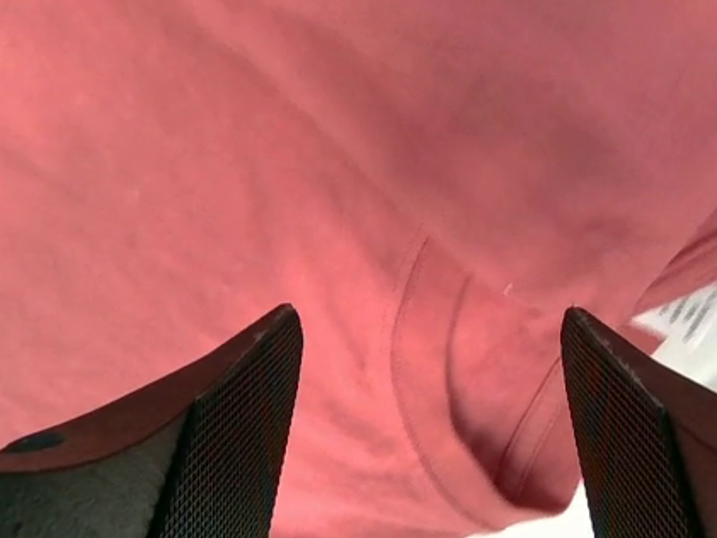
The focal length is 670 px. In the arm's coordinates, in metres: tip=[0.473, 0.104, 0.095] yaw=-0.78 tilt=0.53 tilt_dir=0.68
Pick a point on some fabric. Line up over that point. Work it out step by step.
Fabric: at (431, 89)
Going straight down, the gripper lands at: (417, 220)
Offset right in the image ≈ 0.004 m
Offset up in the image ≈ 0.041 m
Image right, in the arm's axes = (cos(yaw), sin(yaw)) = (cos(-0.78), sin(-0.78)) = (0.711, -0.703)
Image up, in the arm's axes = (-sin(yaw), cos(yaw)) = (0.703, 0.711)
Move = offset right * image right + offset up * image up = 0.004 * (0.711, -0.703) + 0.041 * (0.703, 0.711) = (0.032, 0.026) m
New position = tip + move = (0.473, 0.104) + (0.032, 0.026) = (0.505, 0.130) m
Distance to move = sqrt(0.032^2 + 0.026^2) = 0.041 m
Lined up before the move (within 0.02 m)? 0.041 >= 0.02, so no
